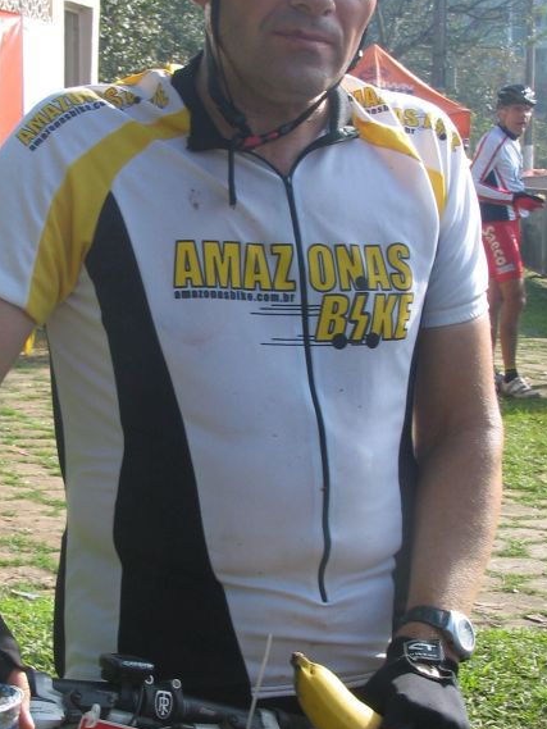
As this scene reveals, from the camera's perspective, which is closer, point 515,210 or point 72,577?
point 72,577

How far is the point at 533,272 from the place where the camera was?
23.2 m

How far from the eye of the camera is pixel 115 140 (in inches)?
86.2

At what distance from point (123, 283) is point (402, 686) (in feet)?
2.32

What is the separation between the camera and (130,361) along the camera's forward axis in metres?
2.12

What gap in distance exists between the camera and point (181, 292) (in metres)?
2.15

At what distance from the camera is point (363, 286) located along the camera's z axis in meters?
2.24

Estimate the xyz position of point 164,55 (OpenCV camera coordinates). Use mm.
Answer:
(-2157, -6117, 28325)

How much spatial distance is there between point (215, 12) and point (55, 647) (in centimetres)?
106

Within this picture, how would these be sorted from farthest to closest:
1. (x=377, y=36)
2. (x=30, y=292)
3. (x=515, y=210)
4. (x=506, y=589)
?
(x=377, y=36), (x=515, y=210), (x=506, y=589), (x=30, y=292)

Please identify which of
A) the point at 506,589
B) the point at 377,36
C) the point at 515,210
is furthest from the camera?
the point at 377,36

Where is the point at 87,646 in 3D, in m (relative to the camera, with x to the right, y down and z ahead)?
(-0.29, 0.43, 2.21)

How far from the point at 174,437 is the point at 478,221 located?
715 mm

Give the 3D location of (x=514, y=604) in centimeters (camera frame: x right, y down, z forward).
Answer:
(101, 101, 607)

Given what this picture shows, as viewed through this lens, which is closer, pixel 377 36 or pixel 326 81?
pixel 326 81

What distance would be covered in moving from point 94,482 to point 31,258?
36 centimetres

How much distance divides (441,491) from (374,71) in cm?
1314

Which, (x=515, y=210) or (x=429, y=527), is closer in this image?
(x=429, y=527)

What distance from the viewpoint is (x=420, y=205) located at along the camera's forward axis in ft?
7.65

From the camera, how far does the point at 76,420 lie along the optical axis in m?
2.19

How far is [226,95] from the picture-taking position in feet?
7.51

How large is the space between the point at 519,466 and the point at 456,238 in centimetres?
638

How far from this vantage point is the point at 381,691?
1.99 meters
